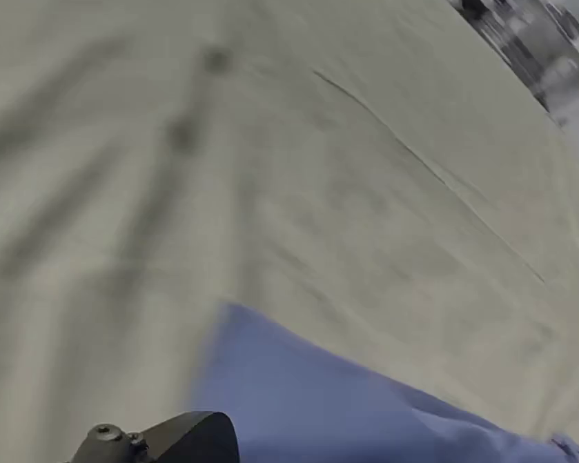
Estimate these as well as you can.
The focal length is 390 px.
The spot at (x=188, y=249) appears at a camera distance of 7.0 inches.
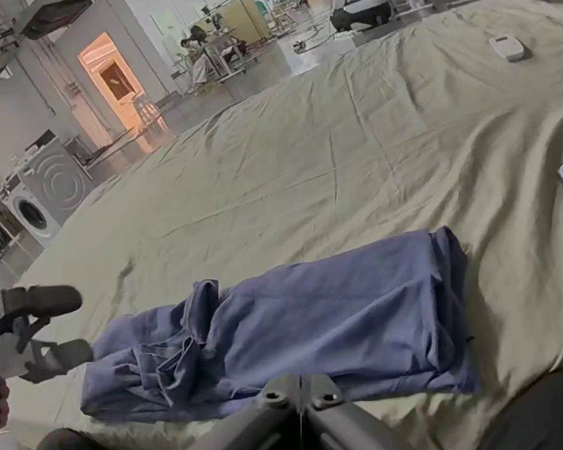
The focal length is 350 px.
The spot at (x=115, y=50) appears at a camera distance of 254.0 inches.
